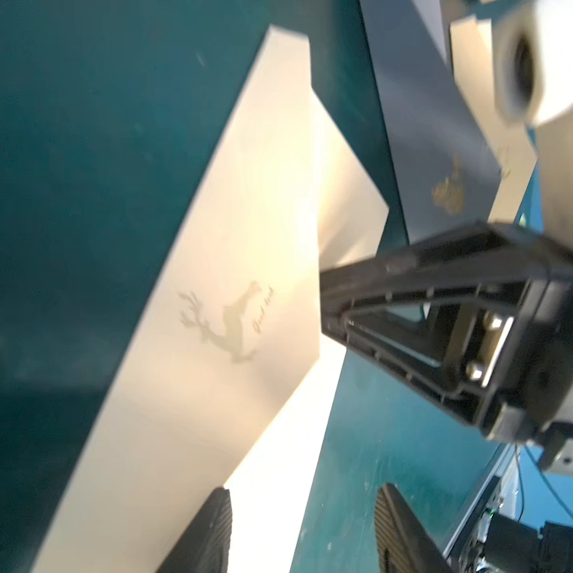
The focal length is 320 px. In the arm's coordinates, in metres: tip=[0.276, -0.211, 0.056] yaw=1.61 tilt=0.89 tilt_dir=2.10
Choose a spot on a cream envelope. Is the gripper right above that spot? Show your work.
Cream envelope: pixel (221, 355)
Spot straight below the gripper: (220, 435)
Error right in the picture ~ 0.001 m
Error up in the picture ~ 0.030 m
Picture right, in the arm's axes = (cos(yaw), sin(yaw)) = (cos(1.61), sin(1.61)) = (-0.039, 0.999)
Picture up, in the arm's axes = (-sin(yaw), cos(yaw)) = (-0.999, -0.039)
Move = error right * picture right + error up * picture up = 0.001 * (-0.039, 0.999) + 0.030 * (-0.999, -0.039) = (-0.030, 0.000) m
Goal = tip + move = (0.276, -0.211) + (-0.030, 0.000) = (0.246, -0.211) m
Distance to move = sqrt((-0.030)**2 + 0.000**2) = 0.030 m
Lined up (within 0.02 m)? 0.030 >= 0.02, so no
